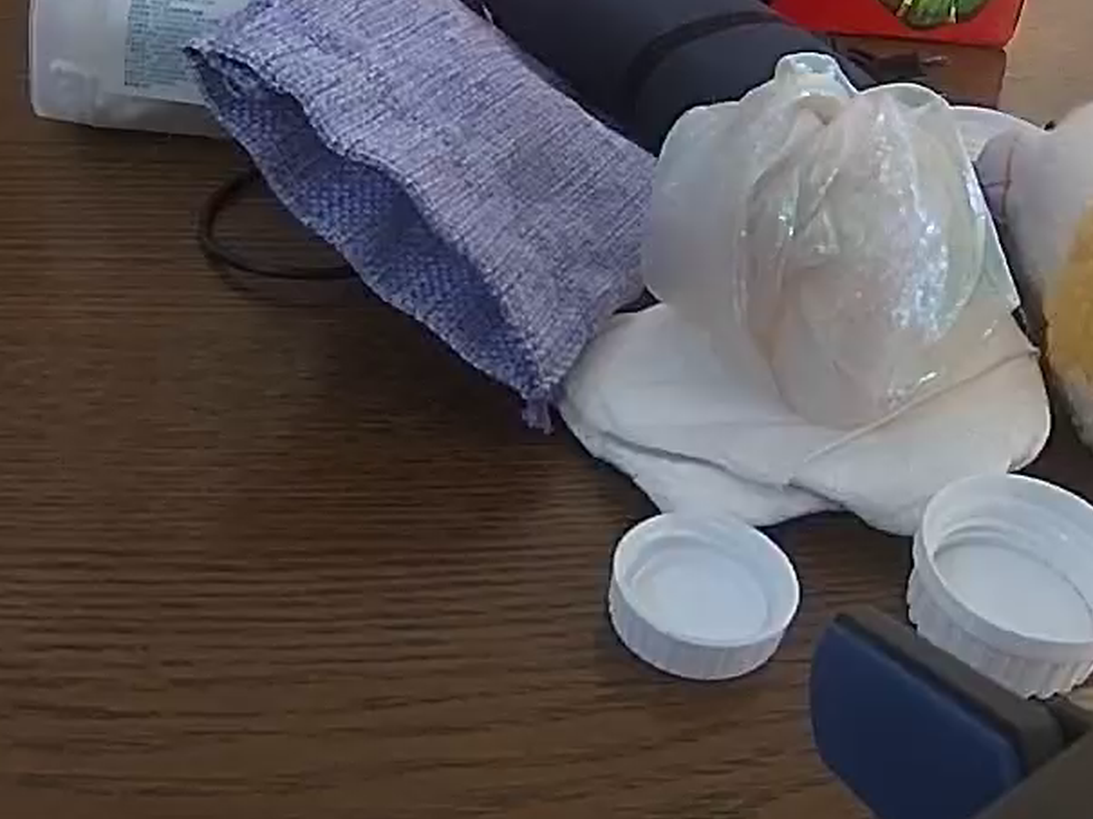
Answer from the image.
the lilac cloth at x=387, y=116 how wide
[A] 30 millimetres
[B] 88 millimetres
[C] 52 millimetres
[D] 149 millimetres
[B]

